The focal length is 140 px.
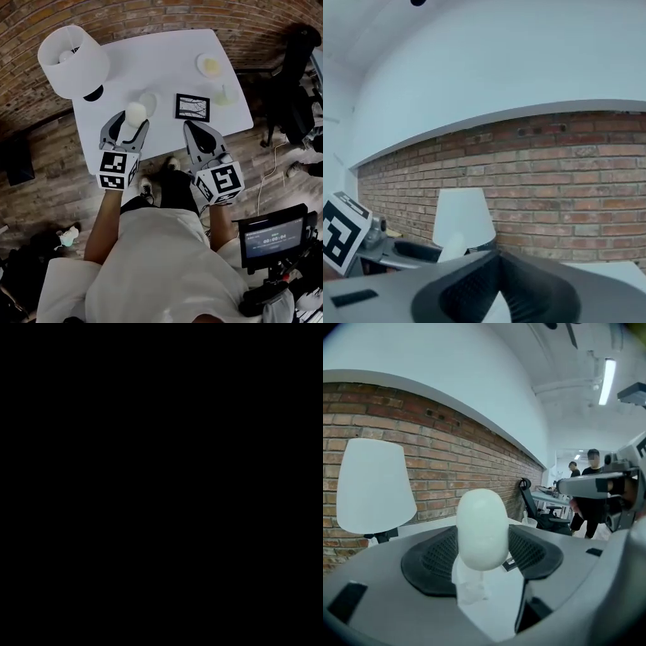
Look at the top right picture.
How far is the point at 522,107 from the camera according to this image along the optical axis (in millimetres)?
523

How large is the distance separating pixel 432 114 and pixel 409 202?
654 millimetres

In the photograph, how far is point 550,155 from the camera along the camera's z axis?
1.859ft

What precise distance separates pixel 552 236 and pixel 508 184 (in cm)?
31.7

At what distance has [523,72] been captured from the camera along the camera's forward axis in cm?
54.4

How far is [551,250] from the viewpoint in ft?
1.586

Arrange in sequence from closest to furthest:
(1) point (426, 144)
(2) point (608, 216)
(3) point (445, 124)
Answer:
1. (2) point (608, 216)
2. (3) point (445, 124)
3. (1) point (426, 144)

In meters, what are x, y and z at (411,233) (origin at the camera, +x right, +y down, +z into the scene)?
(-0.574, 0.515, 0.922)

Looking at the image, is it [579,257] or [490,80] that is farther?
[490,80]

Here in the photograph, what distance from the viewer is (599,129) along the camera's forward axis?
483 mm

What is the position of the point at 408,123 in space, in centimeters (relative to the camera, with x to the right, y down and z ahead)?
(-48.1, -24.5, 85.0)

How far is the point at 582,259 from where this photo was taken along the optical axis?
409mm

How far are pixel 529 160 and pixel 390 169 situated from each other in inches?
46.68

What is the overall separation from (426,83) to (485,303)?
1.038 m

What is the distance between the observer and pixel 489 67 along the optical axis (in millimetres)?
630

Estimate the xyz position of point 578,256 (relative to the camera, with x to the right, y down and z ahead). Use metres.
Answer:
(0.397, 0.404, 0.422)

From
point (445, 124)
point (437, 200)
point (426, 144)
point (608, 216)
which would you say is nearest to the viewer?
point (608, 216)

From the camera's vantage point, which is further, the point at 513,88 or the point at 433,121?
the point at 433,121

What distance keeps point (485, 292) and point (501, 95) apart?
0.625 meters

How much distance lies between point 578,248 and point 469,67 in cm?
102.3

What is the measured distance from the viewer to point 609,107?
41.7 centimetres

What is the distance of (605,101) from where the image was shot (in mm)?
389

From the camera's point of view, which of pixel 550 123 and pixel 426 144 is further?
pixel 426 144
